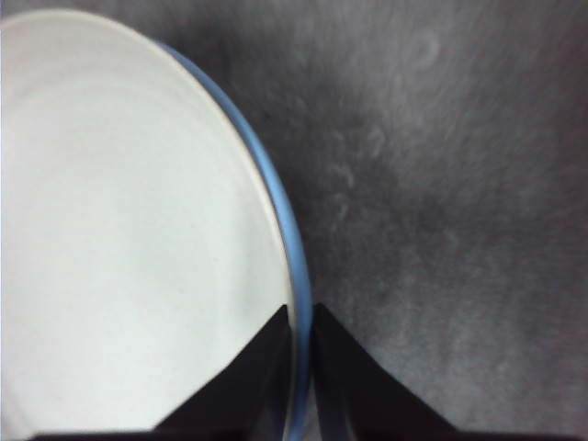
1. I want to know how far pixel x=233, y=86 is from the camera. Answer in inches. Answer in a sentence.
It's roughly 7.8 inches from the lens.
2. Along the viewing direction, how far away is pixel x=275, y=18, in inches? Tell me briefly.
Approximately 7.7 inches.
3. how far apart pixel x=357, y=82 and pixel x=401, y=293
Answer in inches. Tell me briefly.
3.6 inches or so.
